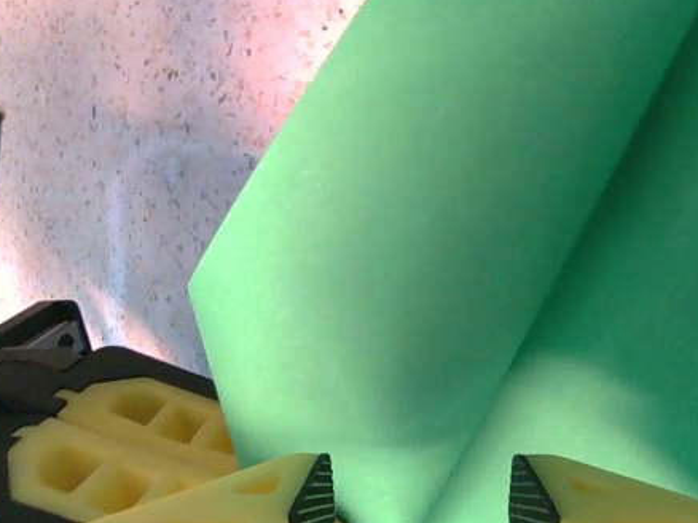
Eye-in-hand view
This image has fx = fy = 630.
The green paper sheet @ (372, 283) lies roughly 3.1 centimetres from the fingertips.
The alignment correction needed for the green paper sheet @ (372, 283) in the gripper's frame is 0.8 centimetres to the left and 2.5 centimetres up.
